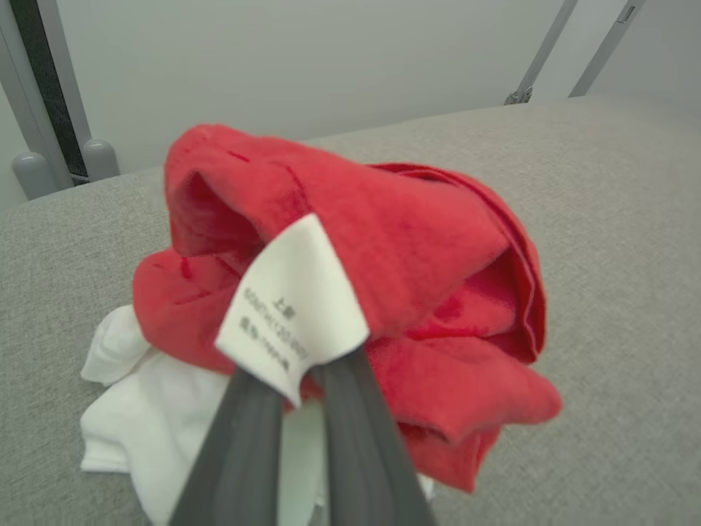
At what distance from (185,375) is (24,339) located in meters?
0.094

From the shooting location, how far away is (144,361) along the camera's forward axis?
0.123 metres

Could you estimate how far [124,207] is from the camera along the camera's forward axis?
0.671 feet

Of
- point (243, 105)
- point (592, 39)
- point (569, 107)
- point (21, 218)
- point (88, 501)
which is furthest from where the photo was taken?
point (592, 39)

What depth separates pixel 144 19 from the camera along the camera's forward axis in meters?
0.367

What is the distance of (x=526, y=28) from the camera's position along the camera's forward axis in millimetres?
837

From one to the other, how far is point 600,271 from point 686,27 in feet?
2.856

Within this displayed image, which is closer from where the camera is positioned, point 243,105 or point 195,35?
point 195,35

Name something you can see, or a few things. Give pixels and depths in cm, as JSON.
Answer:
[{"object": "seat", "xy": [645, 256], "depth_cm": 25.5}]

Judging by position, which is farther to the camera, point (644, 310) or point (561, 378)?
point (644, 310)

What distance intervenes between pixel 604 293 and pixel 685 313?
52 millimetres

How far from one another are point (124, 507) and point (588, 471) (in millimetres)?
171

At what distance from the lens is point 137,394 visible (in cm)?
11.5

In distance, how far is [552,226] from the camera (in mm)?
256

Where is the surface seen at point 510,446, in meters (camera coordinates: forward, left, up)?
(0.145, -0.062, -0.072)

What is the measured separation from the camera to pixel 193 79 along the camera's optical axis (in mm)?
451

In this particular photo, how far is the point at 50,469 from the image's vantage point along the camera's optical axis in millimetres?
108

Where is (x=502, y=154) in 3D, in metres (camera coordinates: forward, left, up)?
(0.328, -0.133, 0.096)
